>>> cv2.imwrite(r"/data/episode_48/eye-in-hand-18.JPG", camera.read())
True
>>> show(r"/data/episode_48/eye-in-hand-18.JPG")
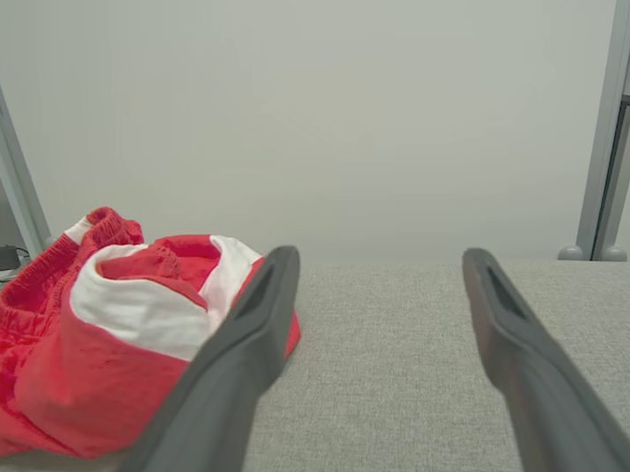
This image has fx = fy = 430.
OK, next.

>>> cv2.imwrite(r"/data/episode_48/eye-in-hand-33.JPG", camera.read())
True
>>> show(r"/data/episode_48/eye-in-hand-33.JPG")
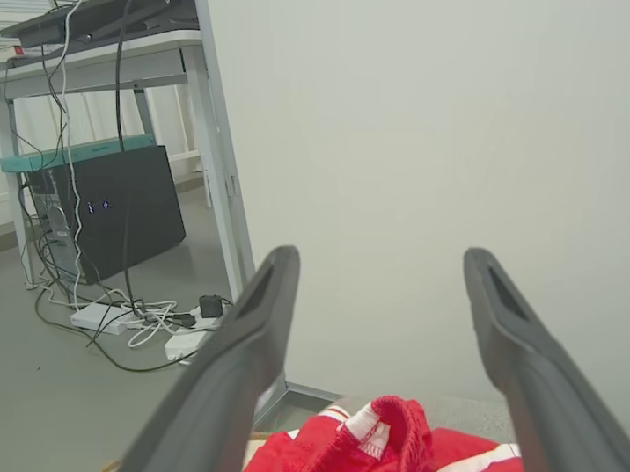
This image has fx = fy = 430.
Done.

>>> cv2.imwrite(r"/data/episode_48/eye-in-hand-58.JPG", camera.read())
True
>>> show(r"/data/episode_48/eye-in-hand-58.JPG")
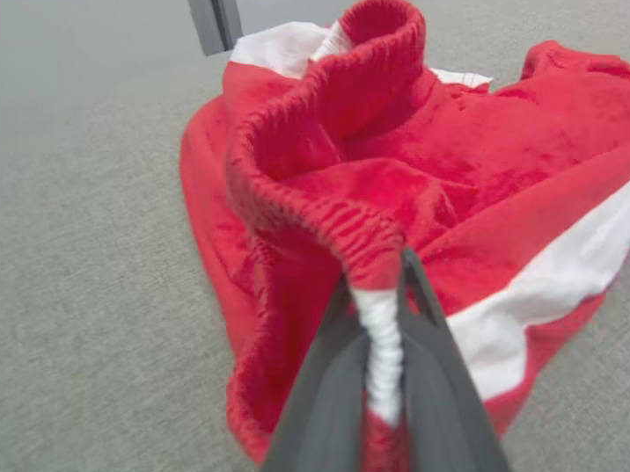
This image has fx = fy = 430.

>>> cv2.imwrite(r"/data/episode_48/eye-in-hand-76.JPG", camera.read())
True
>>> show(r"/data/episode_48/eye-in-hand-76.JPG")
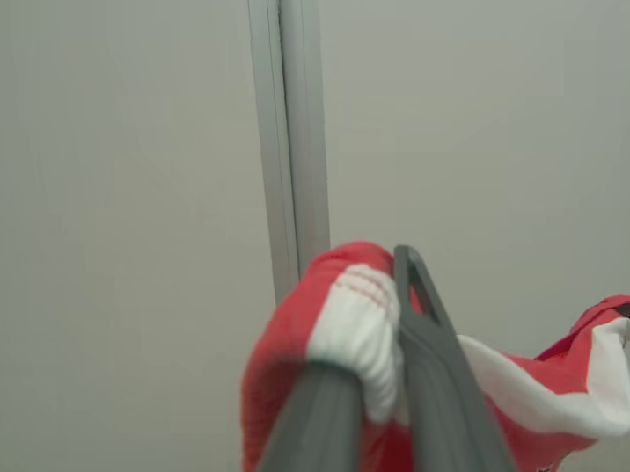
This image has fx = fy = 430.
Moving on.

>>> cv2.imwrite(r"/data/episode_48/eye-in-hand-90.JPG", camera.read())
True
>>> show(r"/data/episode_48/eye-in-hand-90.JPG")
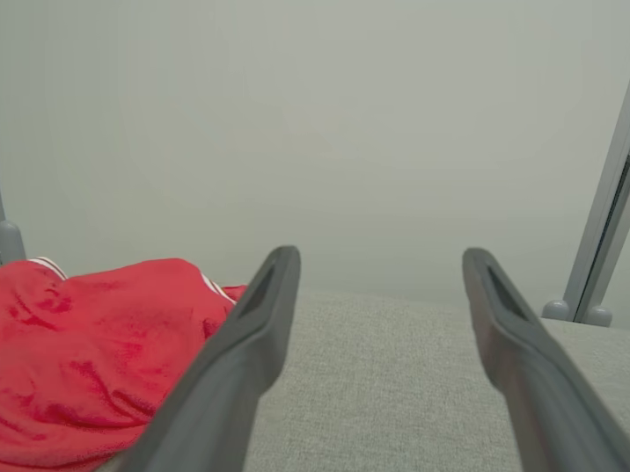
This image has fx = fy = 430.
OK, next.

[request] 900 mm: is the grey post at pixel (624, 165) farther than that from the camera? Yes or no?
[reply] no
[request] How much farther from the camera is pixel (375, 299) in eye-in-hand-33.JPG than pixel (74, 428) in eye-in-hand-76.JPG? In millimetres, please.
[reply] 337 mm
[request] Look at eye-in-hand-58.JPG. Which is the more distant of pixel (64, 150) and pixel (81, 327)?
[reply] pixel (64, 150)
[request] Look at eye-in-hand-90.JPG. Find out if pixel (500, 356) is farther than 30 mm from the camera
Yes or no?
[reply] yes
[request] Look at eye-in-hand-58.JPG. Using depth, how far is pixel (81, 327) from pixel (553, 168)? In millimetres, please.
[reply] 198 mm
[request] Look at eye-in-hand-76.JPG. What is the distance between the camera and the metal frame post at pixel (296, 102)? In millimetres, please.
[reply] 419 mm
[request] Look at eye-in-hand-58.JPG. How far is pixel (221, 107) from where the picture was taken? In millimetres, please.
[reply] 243 mm
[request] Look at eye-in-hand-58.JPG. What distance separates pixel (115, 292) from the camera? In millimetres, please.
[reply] 187 mm
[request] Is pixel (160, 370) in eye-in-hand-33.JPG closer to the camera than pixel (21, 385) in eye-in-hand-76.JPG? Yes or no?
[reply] no
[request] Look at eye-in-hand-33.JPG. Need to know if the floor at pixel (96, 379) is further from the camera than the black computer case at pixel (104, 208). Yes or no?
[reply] no
